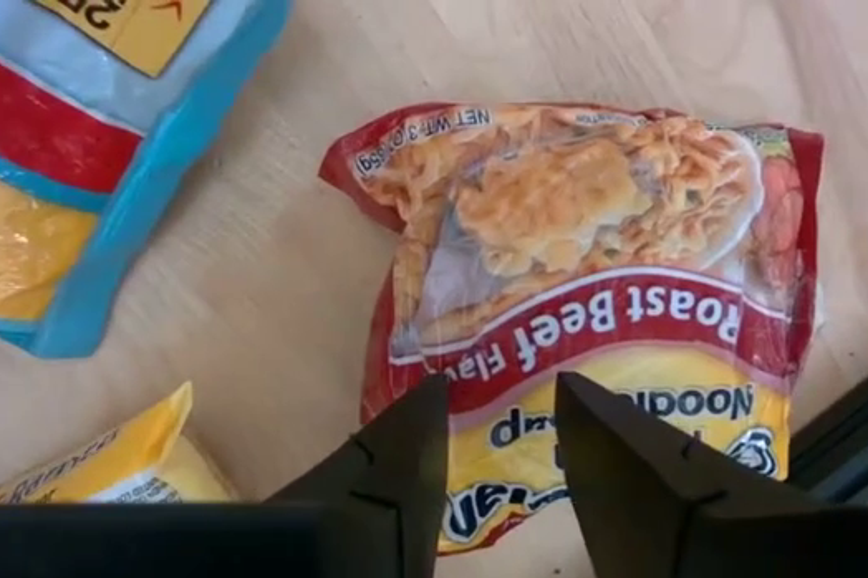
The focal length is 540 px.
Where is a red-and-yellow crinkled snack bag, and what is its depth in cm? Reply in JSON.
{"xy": [605, 257], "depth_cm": 11.2}
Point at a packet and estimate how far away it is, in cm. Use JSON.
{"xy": [75, 91], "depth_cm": 9.8}
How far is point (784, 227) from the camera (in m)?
0.122
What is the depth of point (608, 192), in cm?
11.0
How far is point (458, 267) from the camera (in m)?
0.108
